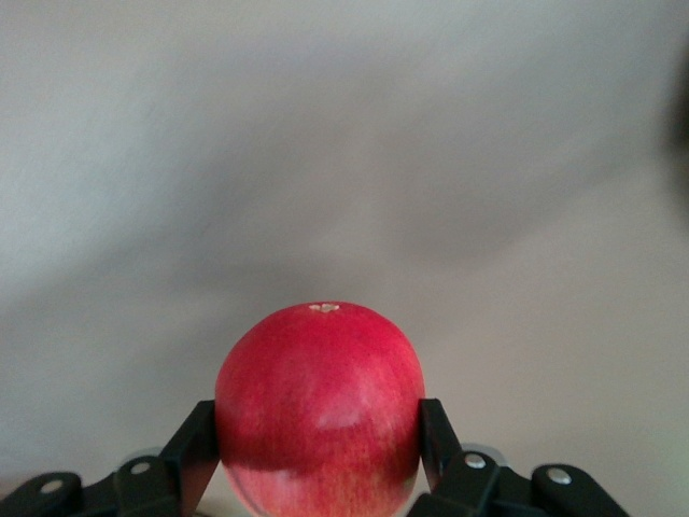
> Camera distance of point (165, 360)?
Point (165, 360) is at a depth of 31.1 cm.
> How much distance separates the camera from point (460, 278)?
In camera coordinates, point (460, 278) has a depth of 27.1 cm.
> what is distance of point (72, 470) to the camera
Seen from the camera, point (72, 470) lies at a depth of 37.7 cm.
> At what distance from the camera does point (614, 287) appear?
From where the picture was taken, point (614, 287) is about 27.2 cm away.
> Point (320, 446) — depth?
From the viewpoint of this photo, point (320, 446) is 11.6 cm away.
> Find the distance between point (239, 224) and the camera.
Point (239, 224) lies at roughly 25.4 cm from the camera.
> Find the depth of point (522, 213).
In camera coordinates, point (522, 213) has a depth of 24.8 cm.
